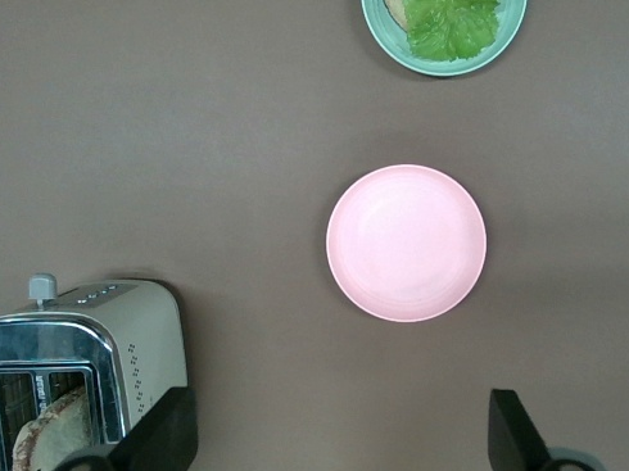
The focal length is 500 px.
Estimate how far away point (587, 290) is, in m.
0.66
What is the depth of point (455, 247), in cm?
64.4
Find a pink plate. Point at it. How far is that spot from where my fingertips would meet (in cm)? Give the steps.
Where the fingertips would meet: at (342, 419), depth ≈ 16.4 cm
Pink plate: at (404, 243), depth ≈ 64.8 cm
Forward = object depth - fingertip depth = 64.8 - 16.4 = 48.4 cm
Right of the fingertips ≈ 5.1 cm
Down from the fingertips ≈ -4.7 cm
Straight-line distance = sqrt(forward^2 + right^2 + down^2) = sqrt(48.4^2 + 5.1^2 + (-4.7)^2) = 48.9 cm
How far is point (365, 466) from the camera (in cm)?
69.1
